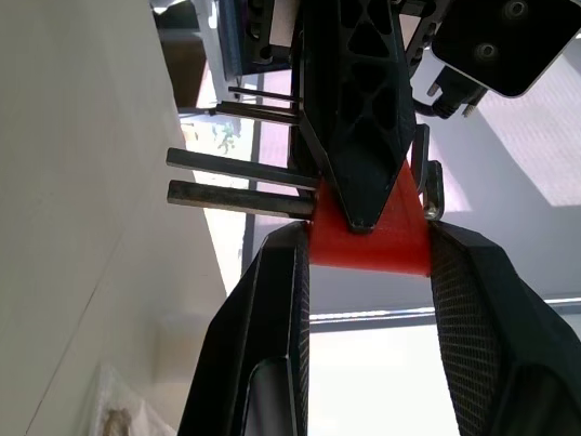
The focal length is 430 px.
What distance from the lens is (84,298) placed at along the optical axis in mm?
371

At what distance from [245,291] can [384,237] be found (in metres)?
0.04

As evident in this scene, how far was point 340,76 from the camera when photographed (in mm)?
96

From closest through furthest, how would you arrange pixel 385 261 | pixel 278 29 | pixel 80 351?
pixel 385 261 < pixel 278 29 < pixel 80 351

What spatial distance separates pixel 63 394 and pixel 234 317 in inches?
12.73

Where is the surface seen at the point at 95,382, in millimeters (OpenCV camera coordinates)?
(-167, 141, 369)

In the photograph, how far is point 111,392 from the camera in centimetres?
38.7

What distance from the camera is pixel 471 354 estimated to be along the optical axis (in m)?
0.07

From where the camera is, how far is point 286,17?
0.404ft

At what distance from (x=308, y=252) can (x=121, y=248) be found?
411 mm

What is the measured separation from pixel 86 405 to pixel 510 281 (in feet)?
1.22

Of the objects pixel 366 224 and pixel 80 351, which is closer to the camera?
pixel 366 224

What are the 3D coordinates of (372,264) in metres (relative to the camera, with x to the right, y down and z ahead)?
(0.018, 0.010, 0.091)

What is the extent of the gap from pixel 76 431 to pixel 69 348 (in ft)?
0.20

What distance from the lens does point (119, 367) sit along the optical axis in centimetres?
41.6

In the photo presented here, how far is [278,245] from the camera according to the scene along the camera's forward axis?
0.269 ft

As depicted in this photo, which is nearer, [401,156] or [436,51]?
[401,156]

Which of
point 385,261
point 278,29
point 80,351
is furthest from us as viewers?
point 80,351

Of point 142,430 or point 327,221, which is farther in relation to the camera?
point 142,430

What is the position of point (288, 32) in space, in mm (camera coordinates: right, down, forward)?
(-1, -56, 129)

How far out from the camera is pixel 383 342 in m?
0.84

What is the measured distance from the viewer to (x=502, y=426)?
62 mm

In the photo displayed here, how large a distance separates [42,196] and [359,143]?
306 mm
